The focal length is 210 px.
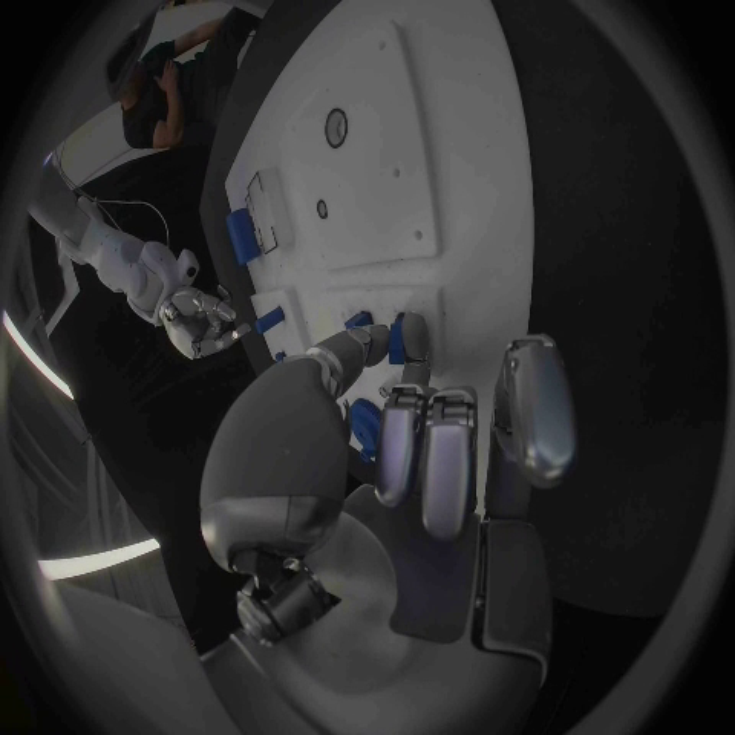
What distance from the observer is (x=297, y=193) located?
16.1cm

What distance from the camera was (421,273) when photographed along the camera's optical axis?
4.95 inches

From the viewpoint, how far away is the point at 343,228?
0.14 m

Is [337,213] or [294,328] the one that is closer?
[337,213]

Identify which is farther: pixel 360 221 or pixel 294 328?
pixel 294 328

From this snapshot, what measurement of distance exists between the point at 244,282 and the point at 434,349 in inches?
17.07

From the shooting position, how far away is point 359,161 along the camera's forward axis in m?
0.10

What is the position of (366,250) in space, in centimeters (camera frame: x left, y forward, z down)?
(0.3, 13.5, -6.5)

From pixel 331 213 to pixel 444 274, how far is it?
3.59 inches

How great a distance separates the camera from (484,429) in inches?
5.66

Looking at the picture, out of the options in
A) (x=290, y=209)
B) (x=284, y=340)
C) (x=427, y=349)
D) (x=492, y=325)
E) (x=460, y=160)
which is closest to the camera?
(x=460, y=160)

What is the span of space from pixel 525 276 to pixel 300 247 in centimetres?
19.6

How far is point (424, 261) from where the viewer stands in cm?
12.0

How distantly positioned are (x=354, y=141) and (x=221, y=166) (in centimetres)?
36.5

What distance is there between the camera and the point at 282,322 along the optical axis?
0.893 feet

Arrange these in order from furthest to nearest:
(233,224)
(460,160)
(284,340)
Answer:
(284,340) > (233,224) > (460,160)

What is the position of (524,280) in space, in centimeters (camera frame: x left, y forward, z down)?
(-7.9, 8.7, -3.6)

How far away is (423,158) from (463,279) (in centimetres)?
5.8

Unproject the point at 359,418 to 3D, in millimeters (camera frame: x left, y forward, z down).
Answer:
(14, 237, 47)

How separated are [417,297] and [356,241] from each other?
2.16 inches

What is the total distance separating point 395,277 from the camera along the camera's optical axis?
0.458ft

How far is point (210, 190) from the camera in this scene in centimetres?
33.8

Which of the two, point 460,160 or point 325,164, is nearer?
point 460,160
